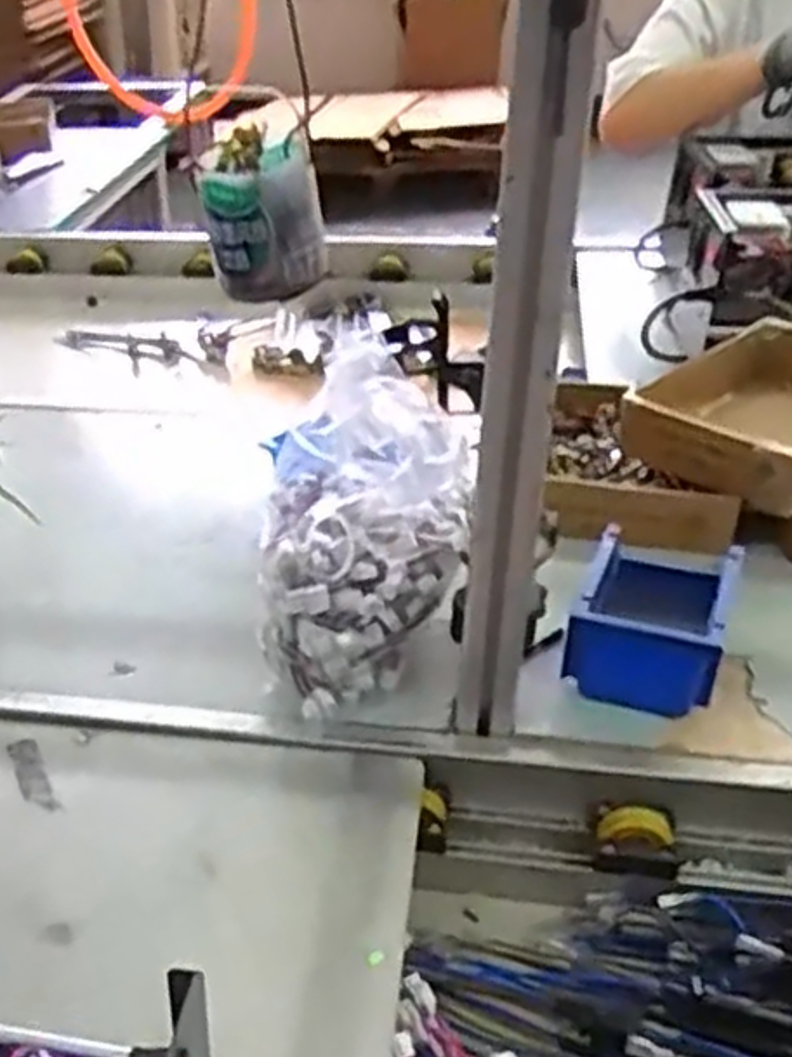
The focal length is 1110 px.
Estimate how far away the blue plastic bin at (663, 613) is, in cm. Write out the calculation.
Endpoints: (664, 559), (635, 711)
Real span ≈ 11.3 cm
Span in the image = √((664 − 635)² + (711 − 559)²) = 155 px
Depth = focal length × real span ÷ span in the image = 1110 × 11.3 ÷ 155 = 80.9 cm
